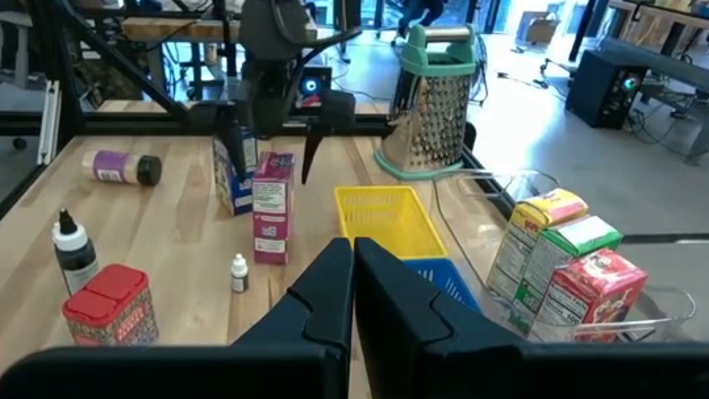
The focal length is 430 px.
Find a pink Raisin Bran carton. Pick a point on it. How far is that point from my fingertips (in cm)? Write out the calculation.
Where the fingertips would meet: at (361, 262), depth ≈ 10.9 cm
Pink Raisin Bran carton: at (274, 171), depth ≈ 48.3 cm
Forward = object depth − fingertip depth = 48.3 − 10.9 = 37.4 cm
Right of the fingertips ≈ -6.2 cm
Down from the fingertips ≈ -3.9 cm
Distance = √(forward² + right² + down²) = √(37.4² + (-6.2)² + (-3.9)²) = 38.1 cm
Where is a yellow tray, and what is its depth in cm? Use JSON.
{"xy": [382, 211], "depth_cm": 60.4}
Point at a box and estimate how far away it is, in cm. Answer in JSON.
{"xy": [549, 210], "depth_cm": 38.8}
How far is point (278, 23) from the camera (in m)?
0.372
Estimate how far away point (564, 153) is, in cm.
276.0
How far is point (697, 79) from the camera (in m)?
2.547
